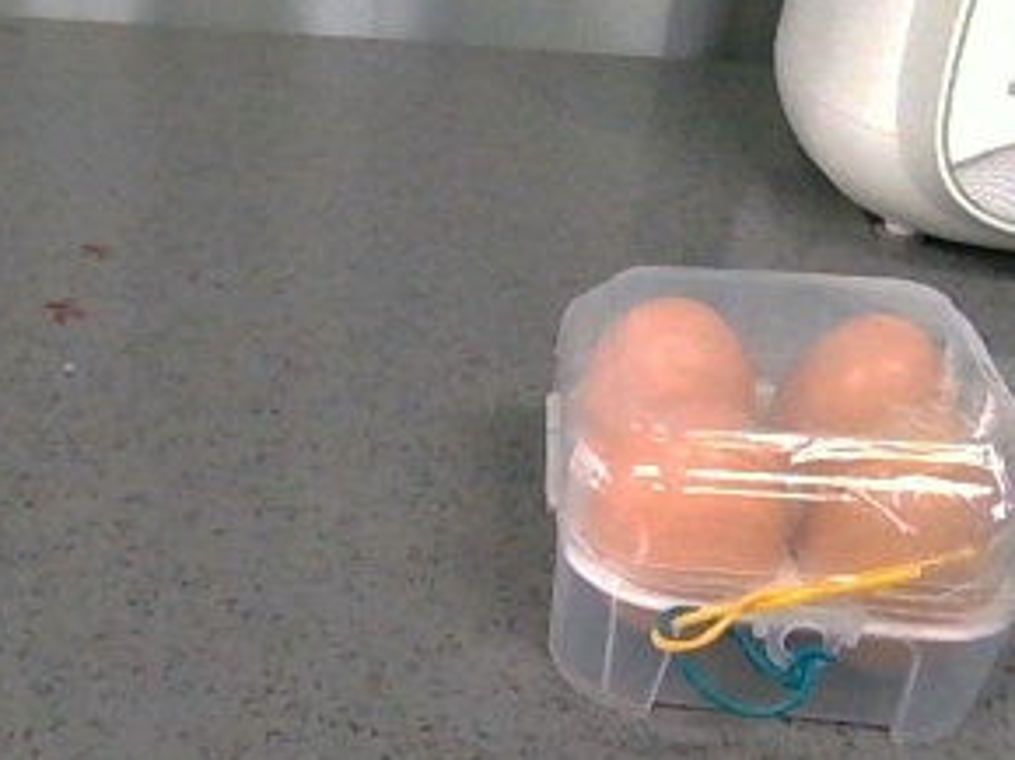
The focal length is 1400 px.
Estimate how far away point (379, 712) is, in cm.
30.2
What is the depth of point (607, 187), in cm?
57.5
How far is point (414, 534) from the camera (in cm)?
35.8
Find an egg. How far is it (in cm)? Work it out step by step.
Position in the image: (876, 372)
Edge pixels: (789, 372), (943, 372)
Span in pixels = 943 - 789 = 154 px
Actual span ≈ 3.4 cm
Depth = focal length * actual span / span in pixels = 1400 * 3.4 / 154 = 30.9 cm
